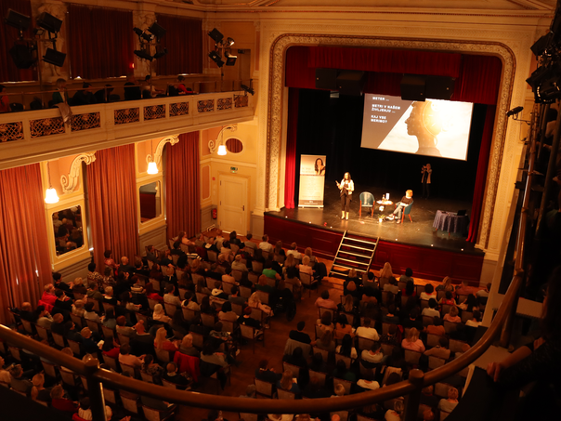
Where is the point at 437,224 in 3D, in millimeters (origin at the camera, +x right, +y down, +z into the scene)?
(4499, 398, 14068)

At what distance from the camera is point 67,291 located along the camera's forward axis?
33.2 ft

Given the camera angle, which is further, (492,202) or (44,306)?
(492,202)

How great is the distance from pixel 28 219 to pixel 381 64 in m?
9.21

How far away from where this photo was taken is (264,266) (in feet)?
38.6

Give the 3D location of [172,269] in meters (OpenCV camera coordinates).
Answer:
(-2.43, 1.31, 11.10)

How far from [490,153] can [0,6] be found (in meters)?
11.4

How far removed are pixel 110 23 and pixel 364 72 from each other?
21.4 ft

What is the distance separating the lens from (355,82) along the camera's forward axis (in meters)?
12.9

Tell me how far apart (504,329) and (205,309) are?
7.03 m

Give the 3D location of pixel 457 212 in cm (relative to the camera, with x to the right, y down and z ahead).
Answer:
(525, 6, 1459)

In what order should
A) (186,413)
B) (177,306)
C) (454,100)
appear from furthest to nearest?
(454,100)
(177,306)
(186,413)

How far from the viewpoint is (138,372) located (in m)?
7.46

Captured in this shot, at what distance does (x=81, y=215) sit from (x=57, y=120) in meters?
3.66

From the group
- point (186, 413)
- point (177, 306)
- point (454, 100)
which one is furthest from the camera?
point (454, 100)

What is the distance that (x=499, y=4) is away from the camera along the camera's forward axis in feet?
37.5

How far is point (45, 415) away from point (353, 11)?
41.2ft

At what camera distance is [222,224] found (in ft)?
53.9

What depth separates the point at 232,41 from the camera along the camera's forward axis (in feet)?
44.0

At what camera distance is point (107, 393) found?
22.6ft

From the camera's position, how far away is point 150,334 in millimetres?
8337

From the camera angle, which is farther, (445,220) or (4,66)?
(445,220)

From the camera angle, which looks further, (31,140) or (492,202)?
(492,202)
